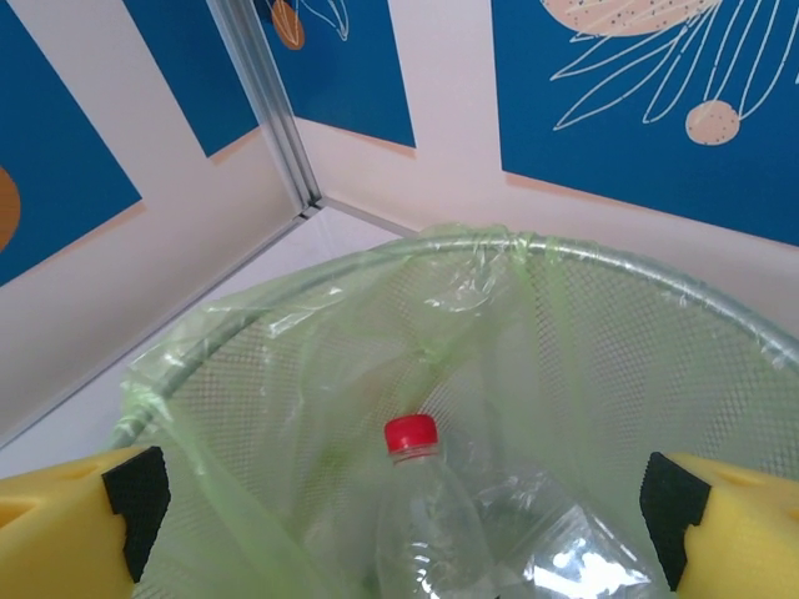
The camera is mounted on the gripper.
Operator: How far are the tips of the gripper jaws from the red cap?
Robot: 20.6 cm
Operator: By how much, and which way, is the bin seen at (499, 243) off to the side of the gripper?
Robot: 4.3 cm to the right
Operator: how far in front of the tool tip is the bin, along the approach
Robot: 13.7 cm
